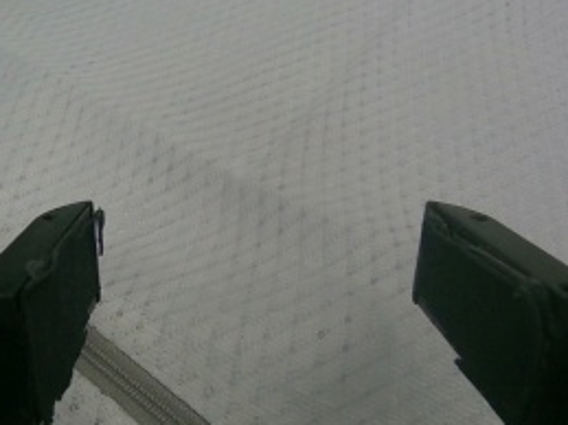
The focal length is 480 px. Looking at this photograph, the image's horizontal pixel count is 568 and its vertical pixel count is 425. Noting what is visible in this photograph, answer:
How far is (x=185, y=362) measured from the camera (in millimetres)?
131

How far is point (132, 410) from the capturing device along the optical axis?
122 mm

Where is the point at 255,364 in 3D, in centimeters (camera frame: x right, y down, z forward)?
(-0.8, 4.2, 13.3)

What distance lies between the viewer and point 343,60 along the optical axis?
20.4cm

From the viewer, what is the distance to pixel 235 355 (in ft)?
0.438

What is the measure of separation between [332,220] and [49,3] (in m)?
0.170

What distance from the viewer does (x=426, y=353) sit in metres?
0.142

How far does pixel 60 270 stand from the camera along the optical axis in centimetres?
7.5

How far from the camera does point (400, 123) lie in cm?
18.7

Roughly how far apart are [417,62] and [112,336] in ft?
0.527

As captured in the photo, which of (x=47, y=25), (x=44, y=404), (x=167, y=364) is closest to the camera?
(x=44, y=404)

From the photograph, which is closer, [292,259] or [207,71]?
[292,259]

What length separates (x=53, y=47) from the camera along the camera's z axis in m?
0.196

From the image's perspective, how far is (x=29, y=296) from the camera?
6.4cm

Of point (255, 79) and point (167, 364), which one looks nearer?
point (167, 364)

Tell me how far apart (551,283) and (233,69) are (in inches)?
6.05

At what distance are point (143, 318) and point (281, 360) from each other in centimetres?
4.1

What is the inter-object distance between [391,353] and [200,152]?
0.091 meters

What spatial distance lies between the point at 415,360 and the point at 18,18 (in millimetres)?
216

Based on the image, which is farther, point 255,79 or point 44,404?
point 255,79

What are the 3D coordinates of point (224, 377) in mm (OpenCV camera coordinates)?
(-17, 45, 130)

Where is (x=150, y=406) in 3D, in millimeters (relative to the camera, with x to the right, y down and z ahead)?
(-36, 52, 124)

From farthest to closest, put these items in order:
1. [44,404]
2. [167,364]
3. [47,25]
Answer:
[47,25] > [167,364] > [44,404]
